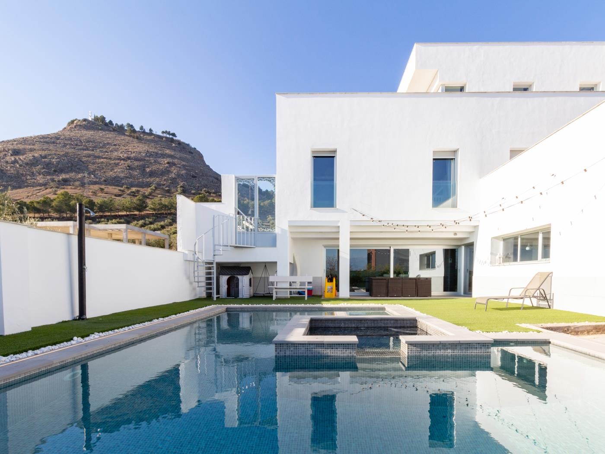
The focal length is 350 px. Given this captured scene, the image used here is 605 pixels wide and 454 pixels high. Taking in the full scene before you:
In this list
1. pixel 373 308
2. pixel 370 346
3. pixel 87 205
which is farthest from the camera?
pixel 87 205

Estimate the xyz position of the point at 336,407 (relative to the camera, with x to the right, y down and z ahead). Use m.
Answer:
(0.30, 1.59, 3.09)

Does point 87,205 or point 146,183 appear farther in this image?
point 146,183

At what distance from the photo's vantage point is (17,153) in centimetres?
4125

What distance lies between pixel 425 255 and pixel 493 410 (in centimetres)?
1137

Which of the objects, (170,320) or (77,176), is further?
(77,176)

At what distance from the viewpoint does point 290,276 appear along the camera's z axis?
1175cm

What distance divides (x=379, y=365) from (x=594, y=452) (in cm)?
222

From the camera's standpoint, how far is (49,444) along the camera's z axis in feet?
7.95

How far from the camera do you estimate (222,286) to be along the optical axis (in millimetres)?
12758

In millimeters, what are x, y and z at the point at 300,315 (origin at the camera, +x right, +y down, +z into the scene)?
(-47, 1747, 6898)

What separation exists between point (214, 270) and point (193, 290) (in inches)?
53.0

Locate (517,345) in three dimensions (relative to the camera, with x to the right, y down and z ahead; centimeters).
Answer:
(304, 168, 496)

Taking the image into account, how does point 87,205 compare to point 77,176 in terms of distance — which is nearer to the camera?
point 87,205

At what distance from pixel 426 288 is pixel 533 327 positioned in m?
6.78

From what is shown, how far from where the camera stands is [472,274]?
13.0 m

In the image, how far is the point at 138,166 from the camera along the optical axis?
4703 cm

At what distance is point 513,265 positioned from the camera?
33.2 ft

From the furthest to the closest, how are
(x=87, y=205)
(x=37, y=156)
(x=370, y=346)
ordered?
(x=37, y=156) → (x=87, y=205) → (x=370, y=346)

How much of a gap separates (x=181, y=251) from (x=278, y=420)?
9948 millimetres

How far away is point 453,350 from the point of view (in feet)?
15.0

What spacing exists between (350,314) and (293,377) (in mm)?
4498

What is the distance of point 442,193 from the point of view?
1222 cm
